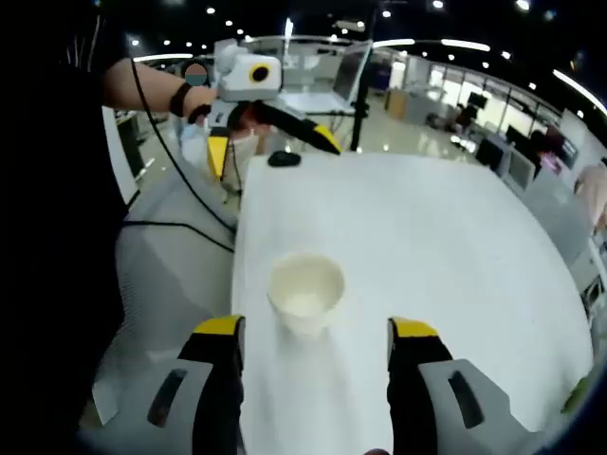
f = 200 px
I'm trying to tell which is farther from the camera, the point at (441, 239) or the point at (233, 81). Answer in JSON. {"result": "point at (441, 239)"}
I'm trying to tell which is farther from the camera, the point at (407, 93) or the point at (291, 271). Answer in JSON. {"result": "point at (407, 93)"}
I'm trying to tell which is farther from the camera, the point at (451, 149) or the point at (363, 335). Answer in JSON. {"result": "point at (451, 149)"}
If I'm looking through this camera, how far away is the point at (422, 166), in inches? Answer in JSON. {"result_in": 24.9}
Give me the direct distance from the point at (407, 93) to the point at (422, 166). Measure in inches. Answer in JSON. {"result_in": 169.4}
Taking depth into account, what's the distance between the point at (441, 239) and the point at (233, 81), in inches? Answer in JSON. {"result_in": 18.4}
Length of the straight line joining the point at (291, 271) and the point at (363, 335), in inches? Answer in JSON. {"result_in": 5.6}
